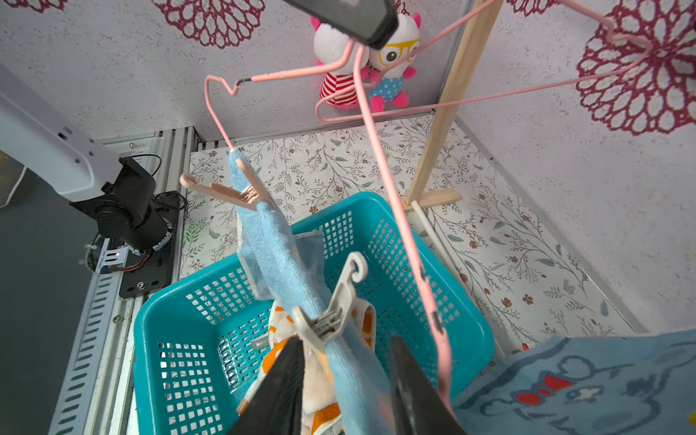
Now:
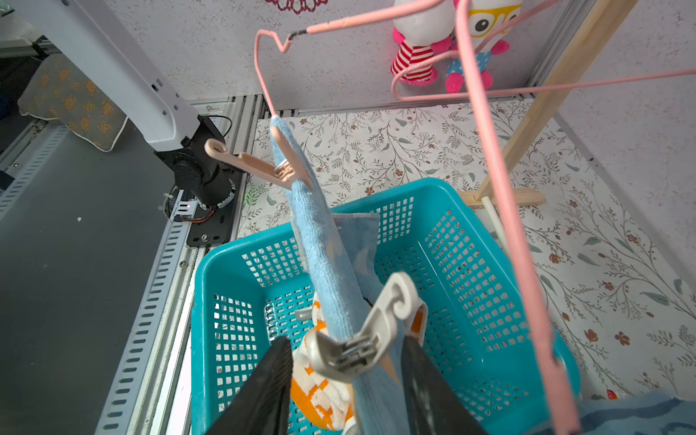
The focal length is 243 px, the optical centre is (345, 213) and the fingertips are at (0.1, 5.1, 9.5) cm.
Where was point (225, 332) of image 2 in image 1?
[175, 380]
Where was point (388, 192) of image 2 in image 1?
[330, 209]
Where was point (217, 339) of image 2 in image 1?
[166, 390]
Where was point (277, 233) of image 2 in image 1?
[224, 265]
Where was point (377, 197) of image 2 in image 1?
[321, 214]
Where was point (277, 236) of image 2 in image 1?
[224, 268]
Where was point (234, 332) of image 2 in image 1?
[186, 378]
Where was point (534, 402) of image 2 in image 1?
[465, 366]
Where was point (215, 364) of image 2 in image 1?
[167, 416]
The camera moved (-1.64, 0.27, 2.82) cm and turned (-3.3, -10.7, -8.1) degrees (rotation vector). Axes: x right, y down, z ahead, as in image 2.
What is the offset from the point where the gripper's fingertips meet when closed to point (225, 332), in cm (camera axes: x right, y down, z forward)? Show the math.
Same point in image 1: (175, 380)
Lens distortion: small
With the camera's turn undone = (175, 380) rotated by (3.3, 10.7, 8.1) degrees = (222, 325)
Shift in y = 325 - 332 = -7 px, too small to triangulate
Depth by eye ≈ 28.6 cm
Right of the camera ≈ -14.1 cm
Down from the camera ≈ 13.1 cm
Offset = (right, down, depth) - fingertips = (-14.1, 13.1, 28.6) - (0.1, 5.1, 9.5) = (-14.2, 8.0, 19.1) cm
If I closed now, would that point be between the fingertips? no
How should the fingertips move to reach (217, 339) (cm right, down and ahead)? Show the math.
Same point in image 1: (166, 390)
Lens distortion: small
With the camera's turn undone = (166, 390) rotated by (3.3, 10.7, 8.1) degrees = (215, 332)
Shift in y = 332 - 339 = -7 px, too small to triangulate
Depth by eye ≈ 26.9 cm
Right of the camera ≈ -14.2 cm
Down from the camera ≈ 13.1 cm
Offset = (right, down, depth) - fingertips = (-14.2, 13.1, 26.9) - (0.1, 5.1, 9.5) = (-14.3, 8.0, 17.4) cm
If I closed now, would that point be between the fingertips? no
